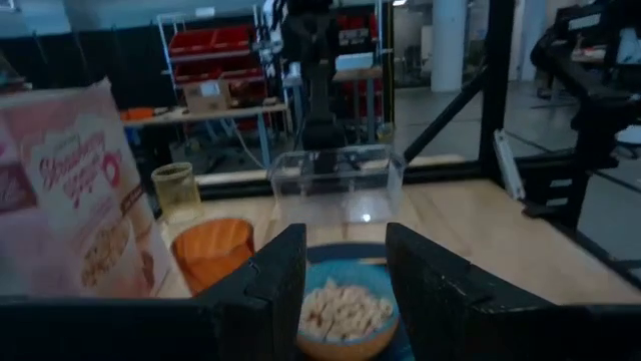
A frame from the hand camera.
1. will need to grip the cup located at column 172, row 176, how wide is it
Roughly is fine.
Approximately 8 centimeters.
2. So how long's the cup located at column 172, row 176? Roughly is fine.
Probably 13 centimeters.
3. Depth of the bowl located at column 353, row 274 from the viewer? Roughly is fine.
Estimated at 38 centimeters.
